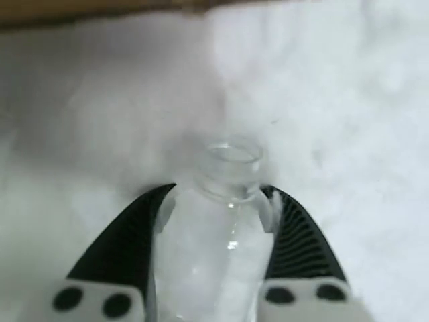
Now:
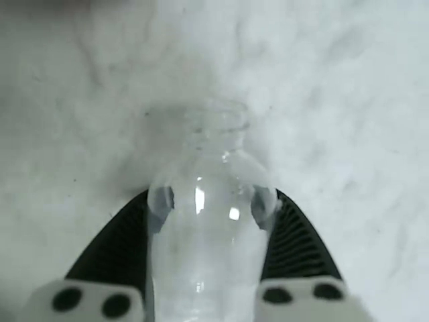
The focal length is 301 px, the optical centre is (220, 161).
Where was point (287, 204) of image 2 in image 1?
on the gripper
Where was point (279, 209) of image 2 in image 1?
on the gripper
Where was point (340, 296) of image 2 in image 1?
on the gripper
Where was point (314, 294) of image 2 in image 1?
on the gripper
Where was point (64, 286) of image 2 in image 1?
on the gripper
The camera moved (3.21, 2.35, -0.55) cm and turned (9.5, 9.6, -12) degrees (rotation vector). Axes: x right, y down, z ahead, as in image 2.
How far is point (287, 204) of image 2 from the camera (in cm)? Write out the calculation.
Same point in image 1: it moves with the camera, so can't triangulate
Estimated depth ≈ 11.5 cm
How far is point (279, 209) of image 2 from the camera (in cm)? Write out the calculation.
Same point in image 1: it moves with the camera, so can't triangulate
Estimated depth ≈ 11.5 cm
